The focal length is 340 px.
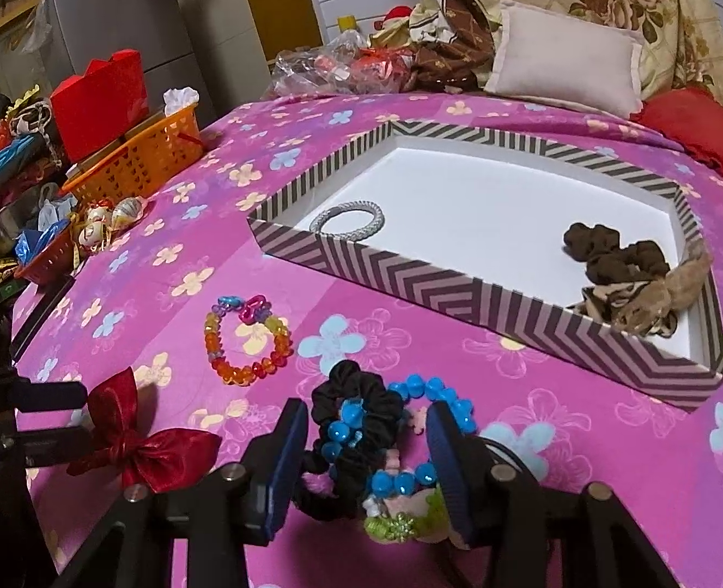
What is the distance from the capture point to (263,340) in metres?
0.203

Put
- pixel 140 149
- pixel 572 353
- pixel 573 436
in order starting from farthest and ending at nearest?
pixel 140 149 > pixel 572 353 > pixel 573 436

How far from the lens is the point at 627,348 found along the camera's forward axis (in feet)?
0.378

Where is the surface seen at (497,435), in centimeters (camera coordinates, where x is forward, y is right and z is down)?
(13.3, 6.2, 6.3)

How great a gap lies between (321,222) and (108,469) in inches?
10.00

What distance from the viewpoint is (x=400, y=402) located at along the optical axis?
12.9 centimetres

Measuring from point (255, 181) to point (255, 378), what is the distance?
306 millimetres

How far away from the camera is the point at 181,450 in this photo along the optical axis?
14.1cm

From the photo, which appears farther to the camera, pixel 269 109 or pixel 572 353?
pixel 269 109

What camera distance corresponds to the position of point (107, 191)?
17.42 inches

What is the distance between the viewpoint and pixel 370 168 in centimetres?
34.8

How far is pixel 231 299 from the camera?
0.227 m

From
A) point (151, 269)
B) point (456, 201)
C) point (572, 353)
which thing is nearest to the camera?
point (572, 353)

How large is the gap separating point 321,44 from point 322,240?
4.272 feet

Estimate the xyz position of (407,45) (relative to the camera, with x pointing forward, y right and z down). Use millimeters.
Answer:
(786, 133, -746)

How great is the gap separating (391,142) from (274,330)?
0.911ft

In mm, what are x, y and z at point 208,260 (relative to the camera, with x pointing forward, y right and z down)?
(290, -143, -34)

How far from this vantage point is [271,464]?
78mm

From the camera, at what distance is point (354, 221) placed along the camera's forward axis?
276mm

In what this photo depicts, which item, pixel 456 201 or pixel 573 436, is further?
pixel 456 201

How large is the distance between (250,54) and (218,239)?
149.2cm

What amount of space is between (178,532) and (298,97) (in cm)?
92.8

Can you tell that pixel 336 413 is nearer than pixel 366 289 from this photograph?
Yes
